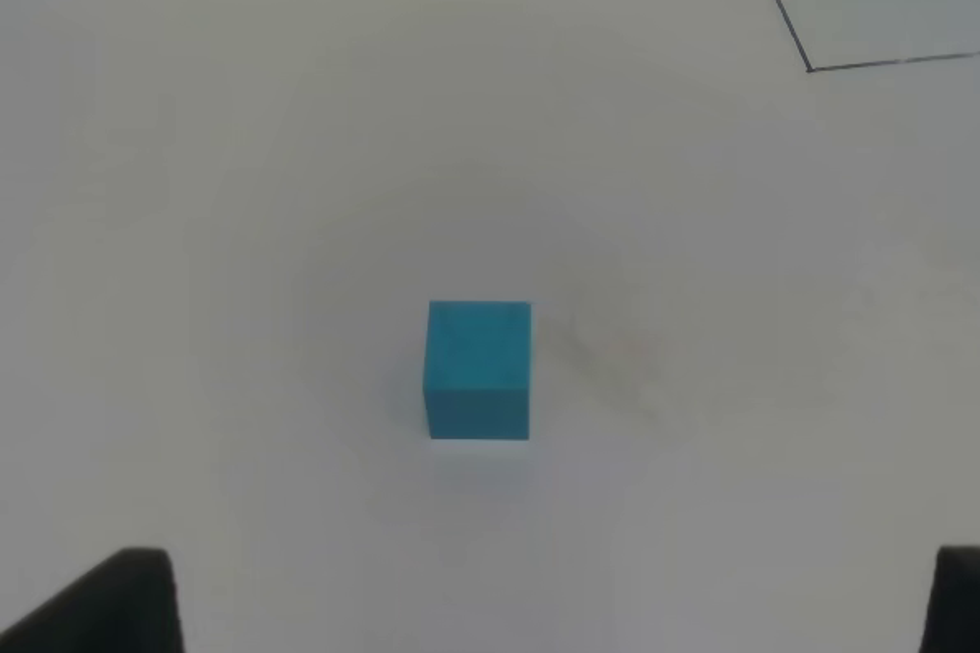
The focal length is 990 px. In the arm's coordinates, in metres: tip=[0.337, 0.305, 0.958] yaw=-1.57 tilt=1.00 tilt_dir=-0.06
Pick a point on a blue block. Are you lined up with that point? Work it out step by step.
Blue block: pixel (477, 364)
Spot straight below the gripper: below the image
Gap right in the image ≈ -0.006 m
Gap up in the image ≈ 0.152 m
Image right, in the arm's axes = (cos(yaw), sin(yaw)) = (cos(-1.57), sin(-1.57)) = (0.001, -1.000)
Image up, in the arm's axes = (-sin(yaw), cos(yaw)) = (1.000, 0.001)
Move = gap right × image right + gap up × image up = -0.006 × (0.001, -1.000) + 0.152 × (1.000, 0.001) = (0.152, 0.006) m
Goal = tip + move = (0.337, 0.305) + (0.152, 0.006) = (0.489, 0.311) m
Length of the move = √(0.152² + 0.006²) = 0.152 m
Lined up (within 0.02 m)? 0.152 ≥ 0.02, so no
